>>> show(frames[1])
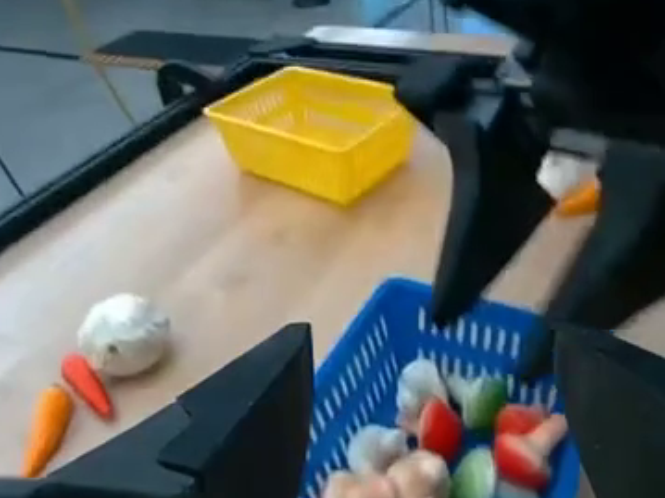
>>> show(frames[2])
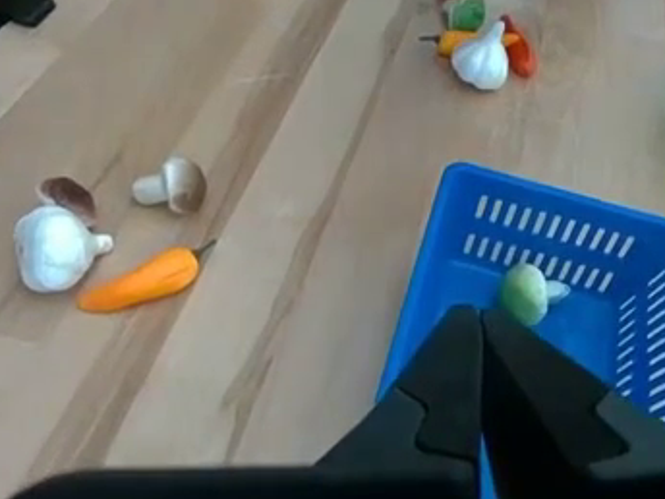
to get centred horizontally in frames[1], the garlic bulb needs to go right.
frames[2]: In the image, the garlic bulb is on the right.
